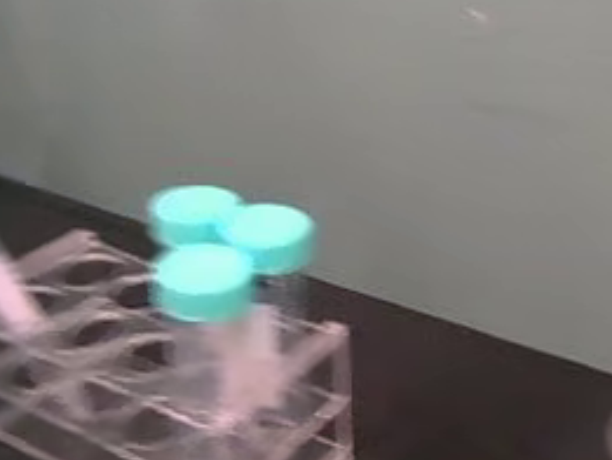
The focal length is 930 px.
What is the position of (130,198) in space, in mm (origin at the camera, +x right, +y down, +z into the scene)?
(-219, -41, 1241)

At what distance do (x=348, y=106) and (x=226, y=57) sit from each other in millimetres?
157

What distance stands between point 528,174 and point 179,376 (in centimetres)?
58.0

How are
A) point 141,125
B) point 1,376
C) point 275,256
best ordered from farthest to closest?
point 141,125, point 1,376, point 275,256

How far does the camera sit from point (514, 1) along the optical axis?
79.7 centimetres

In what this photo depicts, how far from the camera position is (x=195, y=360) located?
1.160 feet

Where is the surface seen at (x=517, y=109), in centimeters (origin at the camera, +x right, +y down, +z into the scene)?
(19.7, -11.3, 84.3)

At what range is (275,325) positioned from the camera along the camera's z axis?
374 millimetres

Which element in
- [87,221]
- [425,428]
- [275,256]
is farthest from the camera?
[87,221]

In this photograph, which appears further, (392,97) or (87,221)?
(392,97)

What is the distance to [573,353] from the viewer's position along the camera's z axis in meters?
0.933

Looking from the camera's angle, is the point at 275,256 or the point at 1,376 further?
the point at 1,376

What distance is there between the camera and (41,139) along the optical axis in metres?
1.297

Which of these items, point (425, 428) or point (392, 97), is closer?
point (425, 428)

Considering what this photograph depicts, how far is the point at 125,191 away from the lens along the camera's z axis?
1.239 meters

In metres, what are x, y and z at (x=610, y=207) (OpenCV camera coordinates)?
(0.284, -0.021, 0.831)

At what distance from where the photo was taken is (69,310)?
0.461m

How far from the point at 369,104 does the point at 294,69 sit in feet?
0.306

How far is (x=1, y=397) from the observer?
1.567 ft

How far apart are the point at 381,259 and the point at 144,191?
0.347 metres

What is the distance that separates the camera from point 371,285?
1057 mm

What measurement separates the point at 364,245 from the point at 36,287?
610 mm

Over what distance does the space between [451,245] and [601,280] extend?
166 millimetres
